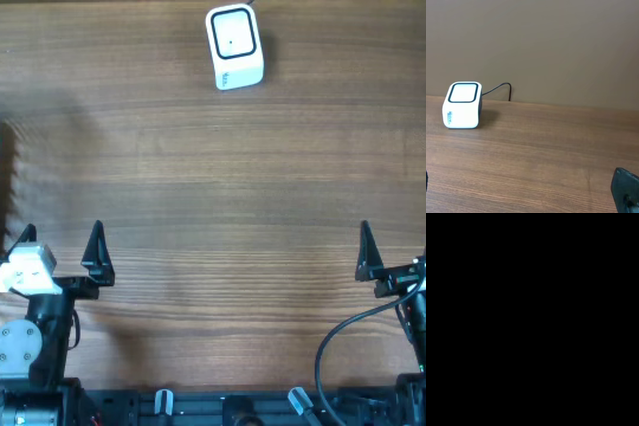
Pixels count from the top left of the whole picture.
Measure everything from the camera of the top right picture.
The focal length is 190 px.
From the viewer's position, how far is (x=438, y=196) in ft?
0.971

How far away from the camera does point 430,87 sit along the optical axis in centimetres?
66.2

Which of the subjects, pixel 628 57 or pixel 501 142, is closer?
pixel 501 142

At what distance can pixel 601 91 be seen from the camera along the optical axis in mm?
605

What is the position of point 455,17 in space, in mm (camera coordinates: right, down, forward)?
(-229, -262, 550)

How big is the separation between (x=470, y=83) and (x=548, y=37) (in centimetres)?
25.8

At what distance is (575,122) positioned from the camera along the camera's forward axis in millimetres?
539

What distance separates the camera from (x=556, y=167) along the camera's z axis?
0.374 meters

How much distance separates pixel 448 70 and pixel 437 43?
8.9 cm

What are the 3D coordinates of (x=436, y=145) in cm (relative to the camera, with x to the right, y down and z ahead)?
(-21.4, 8.8, 41.2)

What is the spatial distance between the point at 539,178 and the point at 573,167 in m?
0.075

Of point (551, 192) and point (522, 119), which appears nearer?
point (551, 192)

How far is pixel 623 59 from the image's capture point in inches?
21.96

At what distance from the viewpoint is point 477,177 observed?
1.109ft

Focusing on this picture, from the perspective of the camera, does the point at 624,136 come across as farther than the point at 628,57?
No

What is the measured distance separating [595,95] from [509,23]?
1.114 feet

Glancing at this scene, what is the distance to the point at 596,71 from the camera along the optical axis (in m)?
0.580
